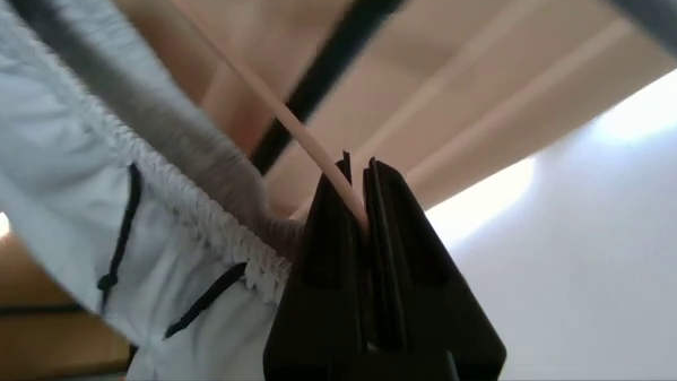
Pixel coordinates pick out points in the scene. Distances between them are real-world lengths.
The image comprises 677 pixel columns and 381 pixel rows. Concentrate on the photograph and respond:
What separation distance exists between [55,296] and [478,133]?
3.341 ft

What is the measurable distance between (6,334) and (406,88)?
966mm

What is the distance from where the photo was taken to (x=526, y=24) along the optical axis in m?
0.58

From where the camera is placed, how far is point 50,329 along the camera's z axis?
2.611 ft

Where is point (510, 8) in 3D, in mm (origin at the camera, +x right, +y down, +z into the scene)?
(259, -276, 555)

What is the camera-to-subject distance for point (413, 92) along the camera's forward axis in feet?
2.30

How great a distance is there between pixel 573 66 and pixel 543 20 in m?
0.12

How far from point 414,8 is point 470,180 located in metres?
0.50

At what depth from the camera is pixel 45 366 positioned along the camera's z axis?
30.29 inches

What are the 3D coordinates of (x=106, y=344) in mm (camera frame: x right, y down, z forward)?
(-547, 362, 846)

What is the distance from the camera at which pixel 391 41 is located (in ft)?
1.97

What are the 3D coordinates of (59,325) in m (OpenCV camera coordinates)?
(-0.632, 0.304, 0.808)

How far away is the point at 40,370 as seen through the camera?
0.76 meters

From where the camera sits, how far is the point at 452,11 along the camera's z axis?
1.838 feet

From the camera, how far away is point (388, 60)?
2.082 ft

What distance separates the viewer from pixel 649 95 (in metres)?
0.70
